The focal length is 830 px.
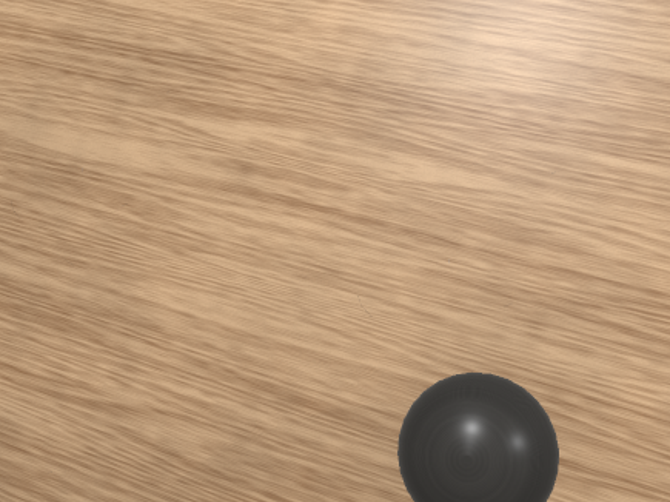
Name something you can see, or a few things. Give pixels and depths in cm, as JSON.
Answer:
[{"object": "ball", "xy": [478, 455], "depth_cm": 26.6}]

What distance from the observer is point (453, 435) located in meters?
0.271

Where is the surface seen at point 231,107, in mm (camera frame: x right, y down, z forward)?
(-47, -65, 375)

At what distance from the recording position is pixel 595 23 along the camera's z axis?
334mm

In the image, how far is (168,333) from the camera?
36.7 centimetres

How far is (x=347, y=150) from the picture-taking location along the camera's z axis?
356 millimetres

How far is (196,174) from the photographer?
375 millimetres

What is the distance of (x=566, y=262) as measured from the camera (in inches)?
12.70

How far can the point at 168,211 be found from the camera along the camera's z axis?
0.376 meters

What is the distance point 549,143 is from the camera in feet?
1.088
